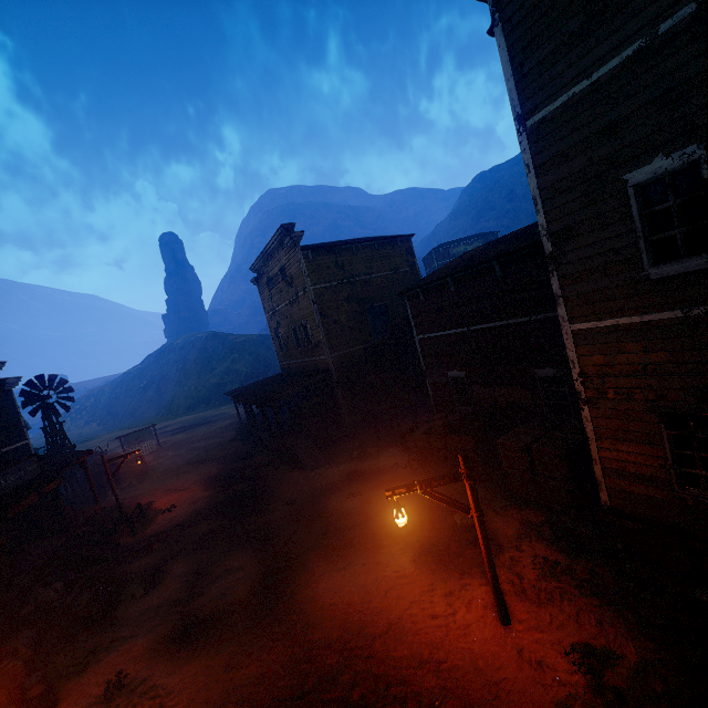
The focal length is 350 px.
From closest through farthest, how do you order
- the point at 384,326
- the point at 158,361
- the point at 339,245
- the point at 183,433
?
the point at 339,245 < the point at 384,326 < the point at 183,433 < the point at 158,361

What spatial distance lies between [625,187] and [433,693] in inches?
349

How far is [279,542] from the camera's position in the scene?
1166cm

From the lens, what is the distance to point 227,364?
62.3m

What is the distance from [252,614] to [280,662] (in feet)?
6.07

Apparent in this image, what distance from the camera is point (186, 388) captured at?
205 feet

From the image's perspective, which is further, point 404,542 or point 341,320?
point 341,320

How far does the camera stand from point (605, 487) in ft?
24.0

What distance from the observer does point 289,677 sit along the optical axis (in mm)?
6809

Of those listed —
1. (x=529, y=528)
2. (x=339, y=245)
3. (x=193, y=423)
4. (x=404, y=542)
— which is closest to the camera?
(x=529, y=528)

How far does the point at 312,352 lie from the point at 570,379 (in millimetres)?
14694

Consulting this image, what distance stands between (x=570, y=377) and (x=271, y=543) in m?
10.8

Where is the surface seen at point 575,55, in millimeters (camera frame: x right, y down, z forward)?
(3666, -4928, 5852)

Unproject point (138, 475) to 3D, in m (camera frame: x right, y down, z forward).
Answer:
(-15.10, 8.50, 24.84)

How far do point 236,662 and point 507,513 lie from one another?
752cm

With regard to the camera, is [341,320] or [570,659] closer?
[570,659]

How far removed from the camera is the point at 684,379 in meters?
5.75

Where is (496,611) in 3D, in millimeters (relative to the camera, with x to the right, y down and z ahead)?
(2823, 5109, 7031)

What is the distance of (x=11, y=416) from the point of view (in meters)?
16.3

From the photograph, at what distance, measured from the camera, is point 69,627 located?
33.3ft

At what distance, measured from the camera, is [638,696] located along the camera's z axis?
5.07m

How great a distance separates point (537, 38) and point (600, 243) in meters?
3.81

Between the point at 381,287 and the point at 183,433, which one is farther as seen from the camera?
the point at 183,433
